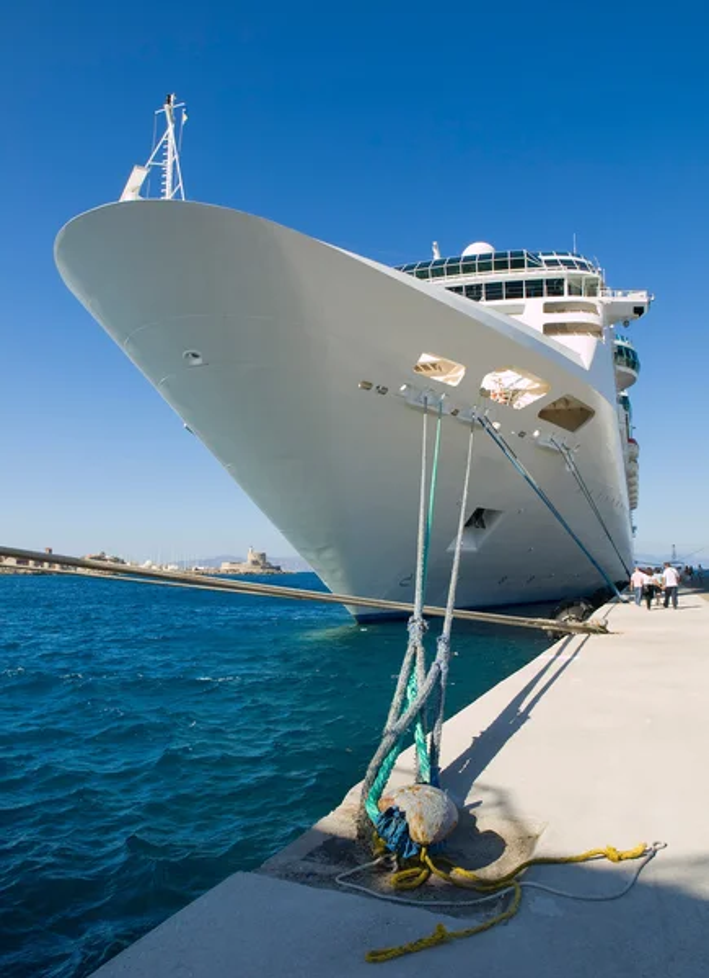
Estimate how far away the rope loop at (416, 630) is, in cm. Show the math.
Edges: (413, 614), (413, 643)
Real size ≈ 21.7 cm
Size in pixels = 643 - 614 = 29 px
Focal length ≈ 650 px
Depth = focal length * real size / size in pixels = 650 * 21.7 / 29 = 486.4 cm
